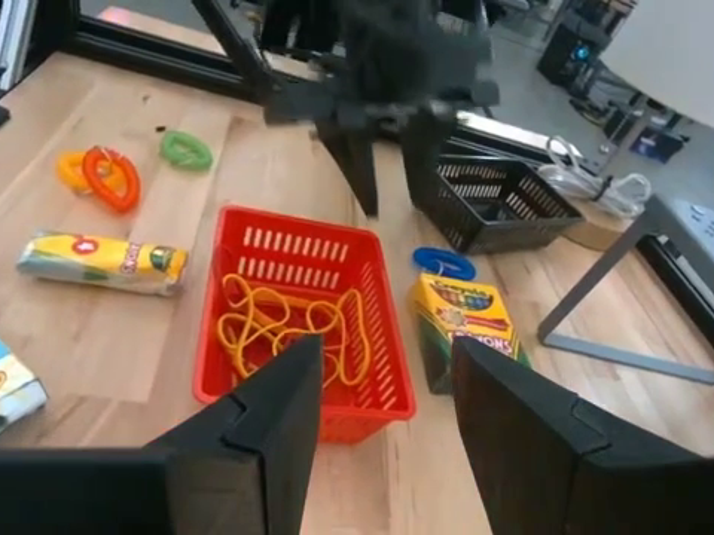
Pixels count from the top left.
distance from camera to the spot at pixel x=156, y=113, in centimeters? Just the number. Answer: 49.5
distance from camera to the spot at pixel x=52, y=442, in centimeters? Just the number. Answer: 23.8
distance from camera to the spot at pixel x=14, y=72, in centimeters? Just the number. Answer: 45.0
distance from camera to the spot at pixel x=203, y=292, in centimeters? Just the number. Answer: 34.1
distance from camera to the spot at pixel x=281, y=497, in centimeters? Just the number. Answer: 6.7
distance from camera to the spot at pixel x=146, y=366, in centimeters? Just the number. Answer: 28.5
